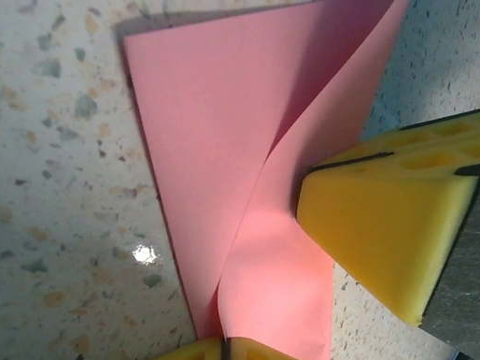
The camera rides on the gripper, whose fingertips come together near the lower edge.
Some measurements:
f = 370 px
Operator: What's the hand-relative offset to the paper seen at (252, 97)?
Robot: 0.5cm right, 6.1cm up, 1.6cm forward
